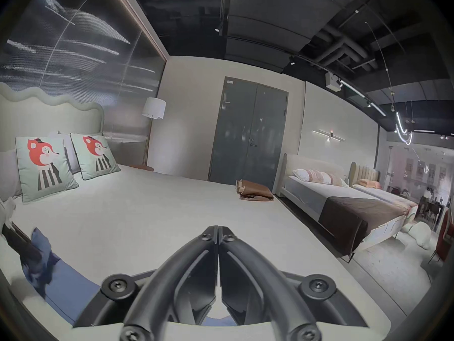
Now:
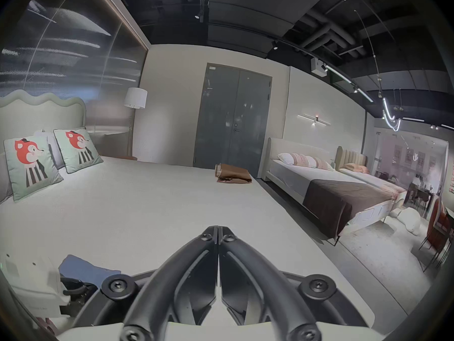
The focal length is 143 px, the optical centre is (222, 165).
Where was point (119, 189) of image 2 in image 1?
[140, 202]
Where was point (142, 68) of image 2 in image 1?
[160, 79]
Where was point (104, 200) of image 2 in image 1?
[125, 213]
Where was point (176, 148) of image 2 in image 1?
[192, 160]
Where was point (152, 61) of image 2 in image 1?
[170, 72]
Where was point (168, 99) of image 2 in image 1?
[186, 111]
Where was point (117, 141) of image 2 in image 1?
[133, 150]
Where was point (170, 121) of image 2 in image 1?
[187, 133]
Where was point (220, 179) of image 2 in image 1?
[242, 196]
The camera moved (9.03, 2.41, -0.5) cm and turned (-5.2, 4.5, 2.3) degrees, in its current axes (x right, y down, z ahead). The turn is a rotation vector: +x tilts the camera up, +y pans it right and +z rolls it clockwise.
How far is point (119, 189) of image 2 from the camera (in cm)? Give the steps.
Same point in image 1: (140, 202)
Lens distortion: too large to triangulate
Depth by eye ≈ 65.7 cm
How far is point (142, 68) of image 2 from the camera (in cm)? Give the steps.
Same point in image 1: (160, 79)
Lens distortion: too large to triangulate
Depth by eye ≈ 234.6 cm
